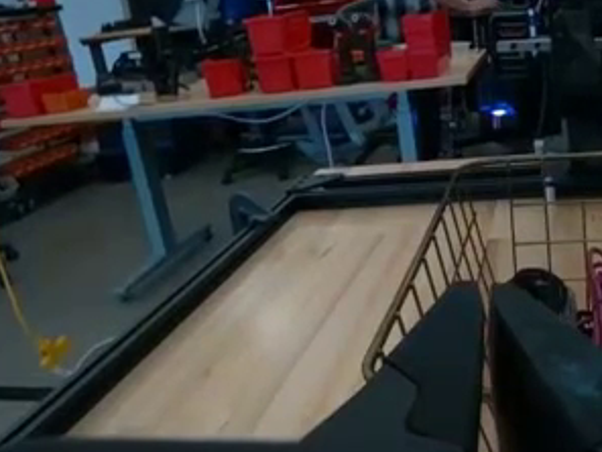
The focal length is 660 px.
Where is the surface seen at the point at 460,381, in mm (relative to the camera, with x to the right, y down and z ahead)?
(17, 17, 69)

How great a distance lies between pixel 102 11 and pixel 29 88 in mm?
3070

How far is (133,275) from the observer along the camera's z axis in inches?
126.65

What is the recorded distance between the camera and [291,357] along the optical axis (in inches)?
19.45

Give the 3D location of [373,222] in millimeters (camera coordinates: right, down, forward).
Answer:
(83, -3, 739)

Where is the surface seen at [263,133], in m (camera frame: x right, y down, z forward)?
(-0.254, -0.682, 4.986)

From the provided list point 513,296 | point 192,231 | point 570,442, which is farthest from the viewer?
point 192,231

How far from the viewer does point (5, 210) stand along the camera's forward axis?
4541mm

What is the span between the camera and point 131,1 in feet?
18.861

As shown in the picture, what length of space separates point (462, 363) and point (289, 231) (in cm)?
70.0

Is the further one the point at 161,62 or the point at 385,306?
the point at 161,62

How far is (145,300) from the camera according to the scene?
2.982 metres

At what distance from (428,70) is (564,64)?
5.961 feet

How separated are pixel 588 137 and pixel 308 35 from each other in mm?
1973

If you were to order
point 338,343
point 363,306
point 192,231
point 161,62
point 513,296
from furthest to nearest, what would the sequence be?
point 192,231
point 161,62
point 363,306
point 338,343
point 513,296

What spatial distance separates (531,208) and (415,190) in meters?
0.162

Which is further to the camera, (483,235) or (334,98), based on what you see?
(334,98)

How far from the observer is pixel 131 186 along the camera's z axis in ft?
16.344

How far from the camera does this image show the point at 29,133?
4.833 meters

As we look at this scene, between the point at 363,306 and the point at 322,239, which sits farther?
the point at 322,239

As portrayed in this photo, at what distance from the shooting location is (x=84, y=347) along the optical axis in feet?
8.651

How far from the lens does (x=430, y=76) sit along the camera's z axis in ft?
7.449

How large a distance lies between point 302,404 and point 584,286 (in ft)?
0.786
